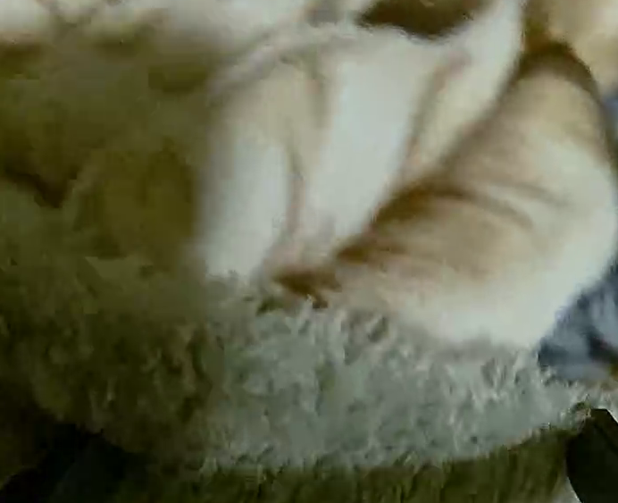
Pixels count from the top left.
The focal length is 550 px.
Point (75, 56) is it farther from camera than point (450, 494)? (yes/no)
No.
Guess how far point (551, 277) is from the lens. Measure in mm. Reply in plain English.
From the lens, point (551, 277) is about 75 millimeters away.
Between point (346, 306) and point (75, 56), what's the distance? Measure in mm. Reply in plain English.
Measured point to point, point (346, 306) and point (75, 56) are 50 millimeters apart.
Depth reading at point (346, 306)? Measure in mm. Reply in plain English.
The depth of point (346, 306) is 75 millimeters.
